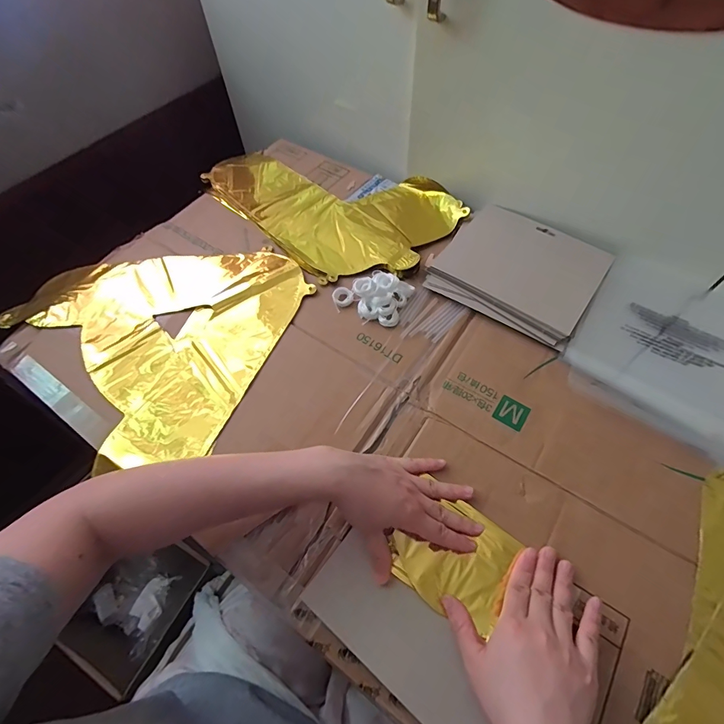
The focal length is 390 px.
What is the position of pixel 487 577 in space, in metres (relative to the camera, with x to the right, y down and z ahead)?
(0.115, 0.198, 0.362)

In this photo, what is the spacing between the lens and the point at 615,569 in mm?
364

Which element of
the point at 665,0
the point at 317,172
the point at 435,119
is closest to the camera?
the point at 665,0

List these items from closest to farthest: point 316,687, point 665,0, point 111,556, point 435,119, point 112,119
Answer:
point 111,556
point 665,0
point 316,687
point 435,119
point 112,119

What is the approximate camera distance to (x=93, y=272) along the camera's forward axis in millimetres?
576

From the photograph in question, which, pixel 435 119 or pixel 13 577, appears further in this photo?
pixel 435 119

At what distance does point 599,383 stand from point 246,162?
67.2 cm

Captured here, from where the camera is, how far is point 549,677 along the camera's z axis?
28.7 centimetres

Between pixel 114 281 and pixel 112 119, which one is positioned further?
pixel 112 119

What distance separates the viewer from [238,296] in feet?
1.750

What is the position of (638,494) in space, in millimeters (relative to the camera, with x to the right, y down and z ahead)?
(279, 133, 396)

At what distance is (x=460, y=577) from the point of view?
363mm

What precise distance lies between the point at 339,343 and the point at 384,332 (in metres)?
0.060

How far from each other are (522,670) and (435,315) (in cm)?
36.6

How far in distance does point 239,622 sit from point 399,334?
39.6cm

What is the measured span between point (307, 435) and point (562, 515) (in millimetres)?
270

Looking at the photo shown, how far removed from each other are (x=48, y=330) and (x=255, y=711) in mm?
518

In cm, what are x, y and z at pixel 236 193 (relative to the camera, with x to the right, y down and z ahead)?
(-21.3, -28.5, 66.5)

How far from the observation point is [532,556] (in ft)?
1.195

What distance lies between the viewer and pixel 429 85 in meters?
0.531

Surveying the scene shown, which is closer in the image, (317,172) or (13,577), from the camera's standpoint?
(13,577)

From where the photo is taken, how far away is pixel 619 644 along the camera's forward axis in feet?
1.102

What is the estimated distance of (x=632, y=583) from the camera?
358 mm
